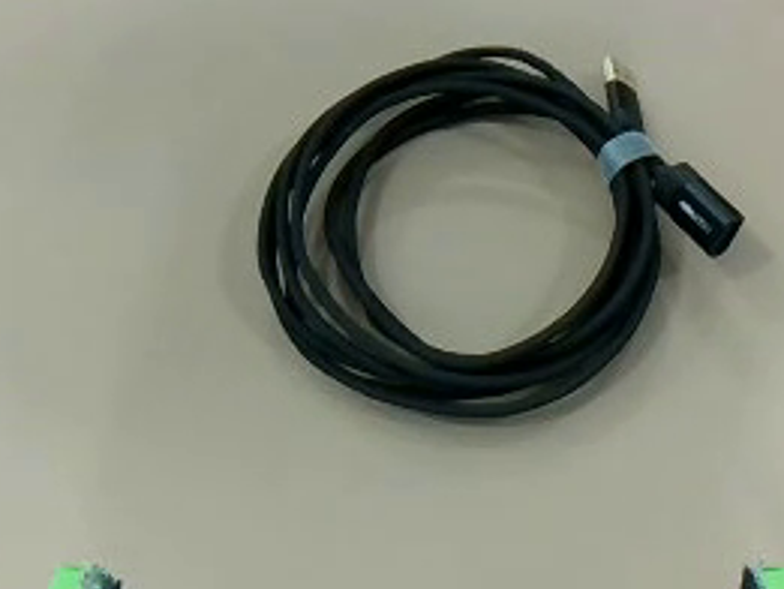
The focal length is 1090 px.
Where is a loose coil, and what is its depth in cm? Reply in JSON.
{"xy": [304, 229], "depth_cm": 37.2}
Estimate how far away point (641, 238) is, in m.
0.35
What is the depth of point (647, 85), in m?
0.40
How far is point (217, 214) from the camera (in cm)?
39.9
